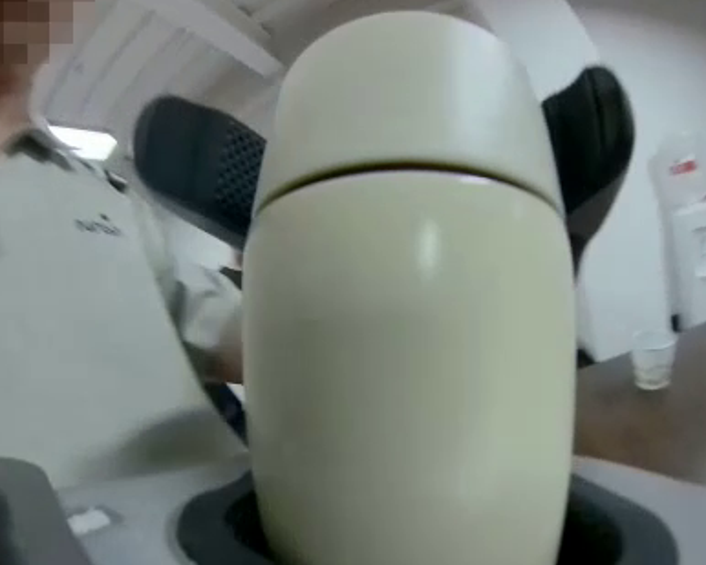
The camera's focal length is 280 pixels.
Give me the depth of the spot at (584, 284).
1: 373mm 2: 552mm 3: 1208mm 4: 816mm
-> 3
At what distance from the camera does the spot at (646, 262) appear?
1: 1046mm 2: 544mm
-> 1
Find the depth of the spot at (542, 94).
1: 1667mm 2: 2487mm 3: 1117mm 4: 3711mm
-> 3
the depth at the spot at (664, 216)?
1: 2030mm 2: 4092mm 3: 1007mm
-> 3
